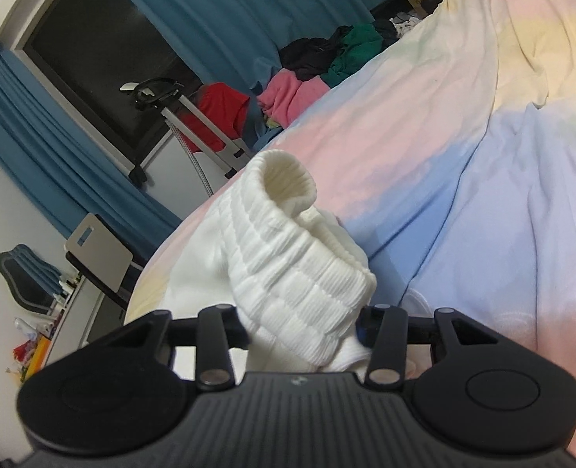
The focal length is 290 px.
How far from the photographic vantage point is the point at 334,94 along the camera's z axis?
1.848 ft

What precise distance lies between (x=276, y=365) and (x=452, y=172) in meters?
0.237

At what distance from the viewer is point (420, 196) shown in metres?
0.253

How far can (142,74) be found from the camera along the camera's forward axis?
1.466 meters

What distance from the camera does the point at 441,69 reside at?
0.368m

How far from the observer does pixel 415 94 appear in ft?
1.230

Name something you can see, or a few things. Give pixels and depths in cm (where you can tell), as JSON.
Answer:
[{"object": "white sweater", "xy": [201, 271]}, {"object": "pastel bedspread", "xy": [510, 176], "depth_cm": 19.3}]

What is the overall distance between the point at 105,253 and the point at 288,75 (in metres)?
1.291

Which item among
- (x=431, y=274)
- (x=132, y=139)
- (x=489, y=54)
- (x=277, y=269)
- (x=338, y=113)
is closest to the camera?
(x=277, y=269)

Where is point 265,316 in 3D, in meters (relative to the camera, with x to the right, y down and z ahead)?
(-0.009, 0.032, 0.109)

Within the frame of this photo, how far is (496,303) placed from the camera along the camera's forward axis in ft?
0.513

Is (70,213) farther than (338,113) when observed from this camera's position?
Yes

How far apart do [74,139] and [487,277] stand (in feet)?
6.771

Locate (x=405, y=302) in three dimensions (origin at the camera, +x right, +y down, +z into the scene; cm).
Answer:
(9.2, 5.4, 21.3)

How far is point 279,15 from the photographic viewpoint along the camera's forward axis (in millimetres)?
1282

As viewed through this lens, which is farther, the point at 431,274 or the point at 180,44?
the point at 180,44

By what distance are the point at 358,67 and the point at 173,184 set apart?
135.0 centimetres

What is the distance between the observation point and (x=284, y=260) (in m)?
0.109
